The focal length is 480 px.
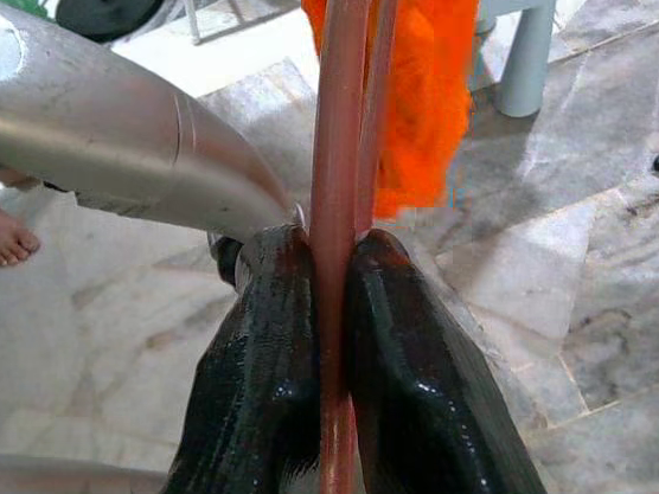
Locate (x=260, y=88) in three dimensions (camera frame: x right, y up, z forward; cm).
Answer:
(-15.1, 34.6, 104.5)

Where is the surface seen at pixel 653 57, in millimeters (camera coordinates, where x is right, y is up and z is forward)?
(628, 368, 943)

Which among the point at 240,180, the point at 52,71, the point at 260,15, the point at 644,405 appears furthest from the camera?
the point at 260,15

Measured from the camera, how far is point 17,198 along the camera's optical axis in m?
0.999

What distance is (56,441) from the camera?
79.9cm

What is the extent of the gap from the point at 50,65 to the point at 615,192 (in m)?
0.871

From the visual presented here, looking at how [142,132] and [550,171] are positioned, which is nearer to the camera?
[142,132]

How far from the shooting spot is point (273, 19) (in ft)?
3.725

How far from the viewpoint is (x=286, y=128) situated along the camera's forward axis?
987 mm

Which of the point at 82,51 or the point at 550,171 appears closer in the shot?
the point at 82,51

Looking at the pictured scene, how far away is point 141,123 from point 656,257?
0.814 meters

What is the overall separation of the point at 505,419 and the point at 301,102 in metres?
1.008

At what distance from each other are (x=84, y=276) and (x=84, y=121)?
0.746 m

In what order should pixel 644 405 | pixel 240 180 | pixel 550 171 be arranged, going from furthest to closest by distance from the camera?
pixel 550 171
pixel 644 405
pixel 240 180

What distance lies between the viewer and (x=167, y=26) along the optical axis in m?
1.169

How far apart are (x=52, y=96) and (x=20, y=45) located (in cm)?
2.8

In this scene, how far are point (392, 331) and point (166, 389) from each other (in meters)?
0.824

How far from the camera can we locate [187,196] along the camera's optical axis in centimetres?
32.0

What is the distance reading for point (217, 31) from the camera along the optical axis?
1140 mm

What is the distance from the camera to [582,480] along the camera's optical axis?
671 millimetres

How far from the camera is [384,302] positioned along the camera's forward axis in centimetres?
6.9

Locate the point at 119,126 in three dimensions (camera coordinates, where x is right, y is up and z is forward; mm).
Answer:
(-116, 67, 263)
